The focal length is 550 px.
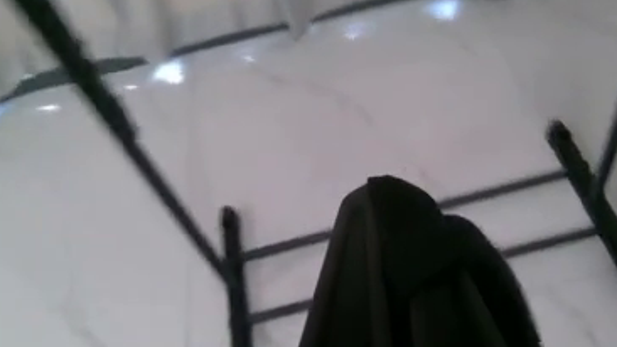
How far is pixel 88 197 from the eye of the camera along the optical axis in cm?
132.2

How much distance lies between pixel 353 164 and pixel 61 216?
2.282ft

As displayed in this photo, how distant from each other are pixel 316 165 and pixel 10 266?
720mm

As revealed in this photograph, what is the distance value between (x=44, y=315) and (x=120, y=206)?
289mm

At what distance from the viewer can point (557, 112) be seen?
119.9 cm

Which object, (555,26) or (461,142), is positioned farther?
(555,26)

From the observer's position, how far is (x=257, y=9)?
1514mm

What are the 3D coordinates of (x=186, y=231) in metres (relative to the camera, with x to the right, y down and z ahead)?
(-0.191, 0.094, 0.871)

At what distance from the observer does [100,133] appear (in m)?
1.455

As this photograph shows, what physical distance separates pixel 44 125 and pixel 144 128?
1.014 ft

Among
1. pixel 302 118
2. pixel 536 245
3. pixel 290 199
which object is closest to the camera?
pixel 536 245

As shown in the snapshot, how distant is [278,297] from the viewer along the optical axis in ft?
3.432

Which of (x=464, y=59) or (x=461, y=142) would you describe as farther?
(x=464, y=59)

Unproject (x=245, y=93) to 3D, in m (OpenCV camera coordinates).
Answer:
(-0.159, -0.203, 1.442)

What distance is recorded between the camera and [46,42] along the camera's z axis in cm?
60.4

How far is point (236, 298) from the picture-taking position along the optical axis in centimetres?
101.8

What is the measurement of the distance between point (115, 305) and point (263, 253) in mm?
321

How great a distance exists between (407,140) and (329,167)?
186mm

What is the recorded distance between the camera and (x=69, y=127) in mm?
1499

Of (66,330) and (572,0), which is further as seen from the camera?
(572,0)

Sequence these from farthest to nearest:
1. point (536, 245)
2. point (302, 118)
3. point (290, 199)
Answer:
point (302, 118)
point (290, 199)
point (536, 245)

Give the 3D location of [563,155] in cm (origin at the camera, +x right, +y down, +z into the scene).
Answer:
(52.1, -3.5, 108.6)

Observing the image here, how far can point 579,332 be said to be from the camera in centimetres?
88.2
